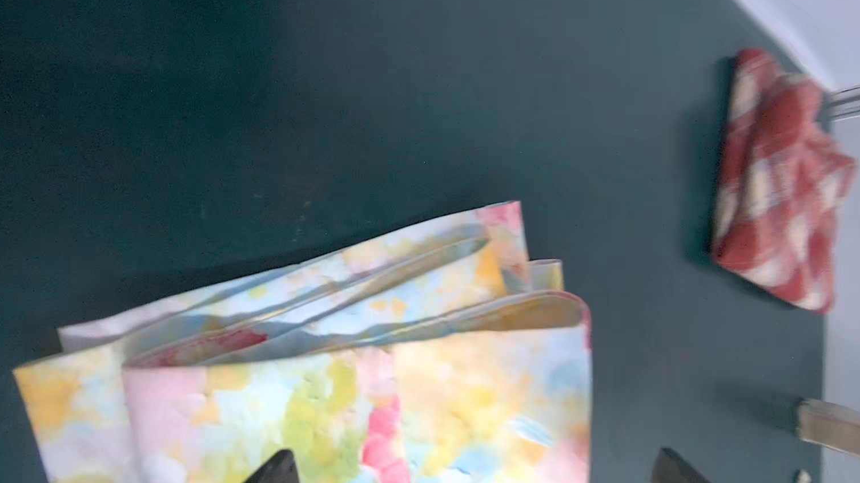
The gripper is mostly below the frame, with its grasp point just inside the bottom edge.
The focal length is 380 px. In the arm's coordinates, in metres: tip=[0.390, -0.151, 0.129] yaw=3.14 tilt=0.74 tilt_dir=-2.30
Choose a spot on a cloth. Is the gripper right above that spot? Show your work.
Cloth: at (785, 171)
Going straight down, the gripper lands at: (364, 392)
Offset right in the image ≈ 0.385 m
Offset up in the image ≈ 0.140 m
Image right, in the arm's axes = (cos(yaw), sin(yaw)) = (cos(3.14), sin(3.14)) = (-1.000, 0.002)
Image up, in the arm's axes = (-sin(yaw), cos(yaw)) = (-0.002, -1.000)
Move = offset right * image right + offset up * image up = 0.385 * (-1.000, 0.002) + 0.140 * (-0.002, -1.000) = (-0.385, -0.139) m
Goal = tip + move = (0.390, -0.151) + (-0.385, -0.139) = (0.005, -0.290) m
Length of the move = sqrt((-0.385)^2 + (-0.139)^2) = 0.409 m
Lined up (within 0.02 m)? 0.409 >= 0.02, so no
